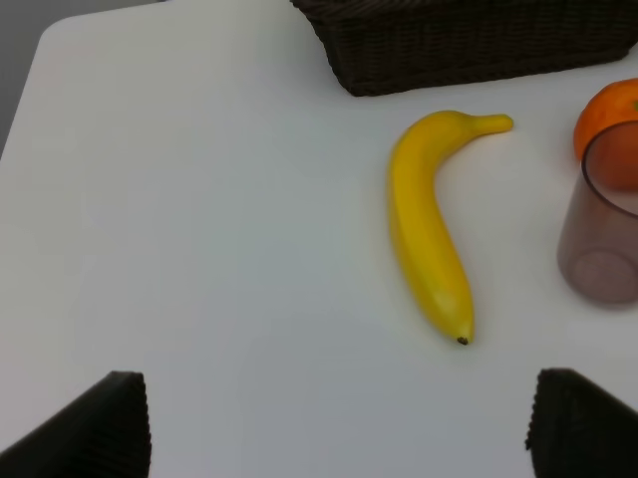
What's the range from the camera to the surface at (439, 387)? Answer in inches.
14.4
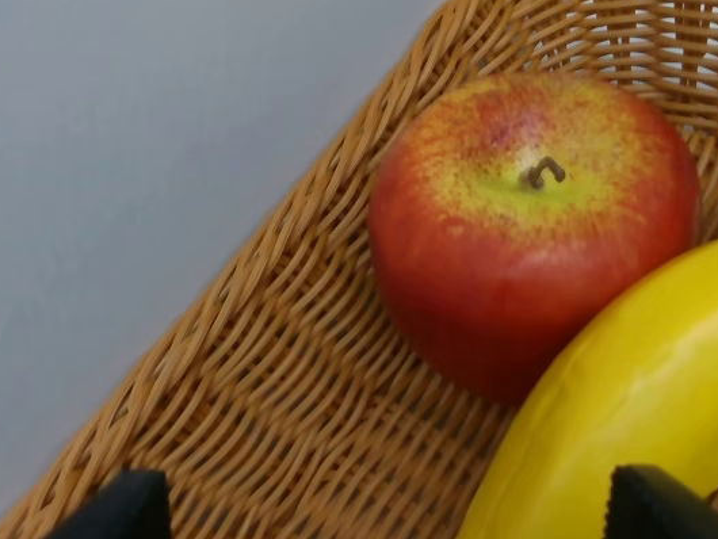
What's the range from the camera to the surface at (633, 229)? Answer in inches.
6.6
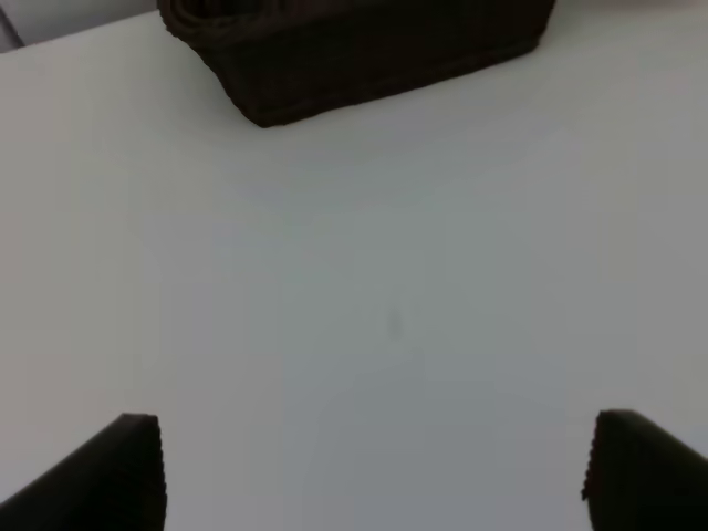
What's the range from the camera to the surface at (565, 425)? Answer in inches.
13.9
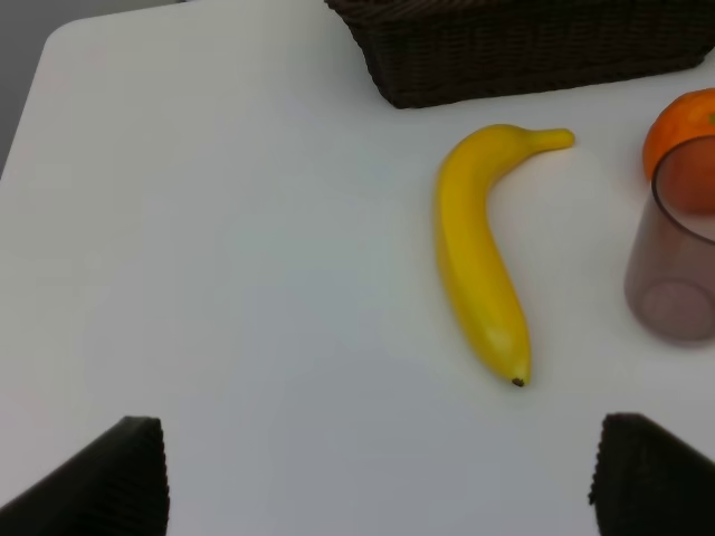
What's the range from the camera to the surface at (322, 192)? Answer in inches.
19.0
